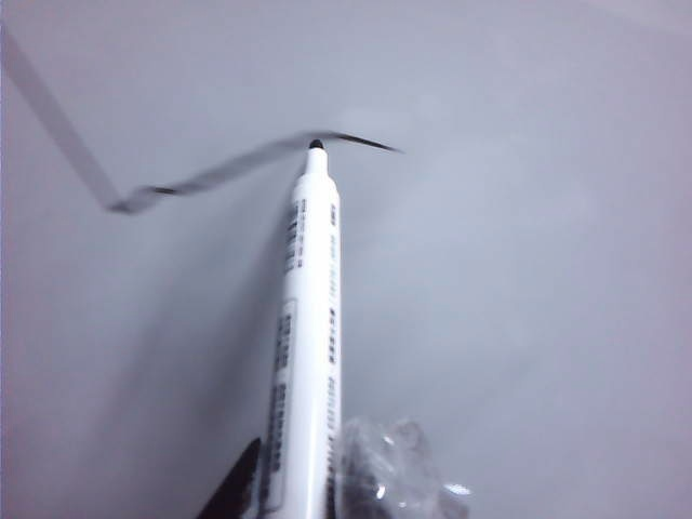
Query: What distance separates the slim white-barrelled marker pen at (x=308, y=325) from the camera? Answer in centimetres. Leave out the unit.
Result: 11
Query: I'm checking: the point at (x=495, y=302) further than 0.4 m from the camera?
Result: No
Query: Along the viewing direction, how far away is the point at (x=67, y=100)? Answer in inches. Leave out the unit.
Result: 7
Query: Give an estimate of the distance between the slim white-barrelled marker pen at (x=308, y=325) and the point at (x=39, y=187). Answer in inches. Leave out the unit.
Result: 5
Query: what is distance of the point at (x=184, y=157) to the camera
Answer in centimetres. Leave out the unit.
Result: 18
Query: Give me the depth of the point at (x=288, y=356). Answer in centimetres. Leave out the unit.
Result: 11
